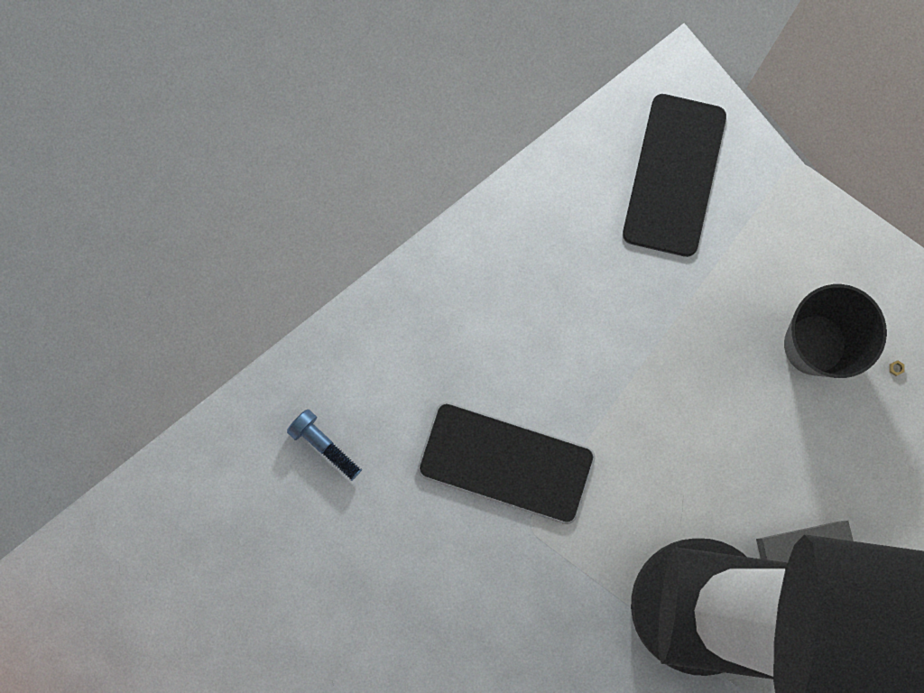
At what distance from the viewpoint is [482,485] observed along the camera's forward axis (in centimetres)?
142.0

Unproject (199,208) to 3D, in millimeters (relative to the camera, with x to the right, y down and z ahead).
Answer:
(-401, -210, 2300)

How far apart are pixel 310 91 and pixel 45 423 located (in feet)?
2.120

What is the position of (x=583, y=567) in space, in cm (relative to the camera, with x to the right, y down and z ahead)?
(11.4, 20.8, 141.8)

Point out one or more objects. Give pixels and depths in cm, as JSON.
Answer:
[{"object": "phone", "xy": [506, 463], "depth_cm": 142.3}]

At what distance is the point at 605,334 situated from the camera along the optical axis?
4.750 ft

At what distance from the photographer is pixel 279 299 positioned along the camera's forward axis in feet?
7.486

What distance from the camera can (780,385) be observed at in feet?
4.727

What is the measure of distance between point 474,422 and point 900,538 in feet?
1.371

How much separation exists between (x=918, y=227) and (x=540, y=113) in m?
0.591

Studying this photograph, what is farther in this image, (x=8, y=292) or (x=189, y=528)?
(x=8, y=292)

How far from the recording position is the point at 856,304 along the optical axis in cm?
138.2

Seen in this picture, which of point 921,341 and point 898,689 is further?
point 921,341

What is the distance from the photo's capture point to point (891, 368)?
1436mm

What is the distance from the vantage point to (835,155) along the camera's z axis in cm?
220.7

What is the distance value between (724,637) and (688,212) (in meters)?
0.515

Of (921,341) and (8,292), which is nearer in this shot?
(921,341)

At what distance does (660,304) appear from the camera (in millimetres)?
1452
